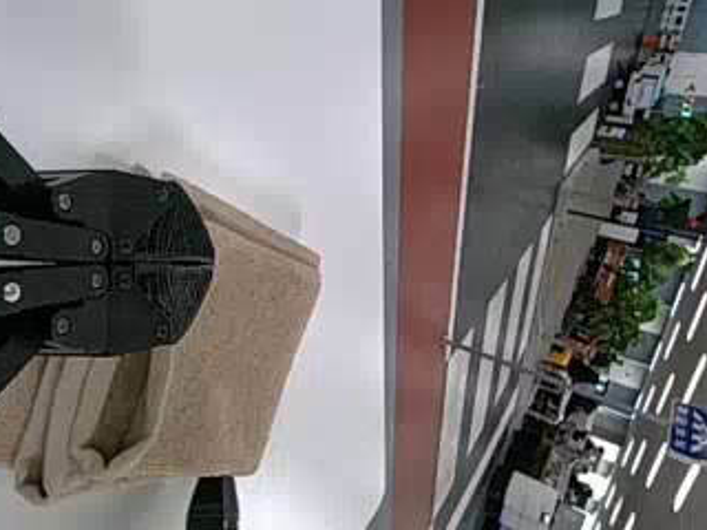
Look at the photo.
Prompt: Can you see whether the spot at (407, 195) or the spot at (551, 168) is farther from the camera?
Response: The spot at (551, 168)

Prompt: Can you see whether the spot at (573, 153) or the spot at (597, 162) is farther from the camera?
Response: The spot at (597, 162)

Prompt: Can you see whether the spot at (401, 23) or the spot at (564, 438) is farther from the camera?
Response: The spot at (564, 438)

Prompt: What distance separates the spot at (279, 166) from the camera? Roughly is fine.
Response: Approximately 40 cm

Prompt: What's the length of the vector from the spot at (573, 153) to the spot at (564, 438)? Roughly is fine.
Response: Approximately 552 cm

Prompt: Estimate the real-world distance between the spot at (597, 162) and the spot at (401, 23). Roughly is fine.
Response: Approximately 702 cm

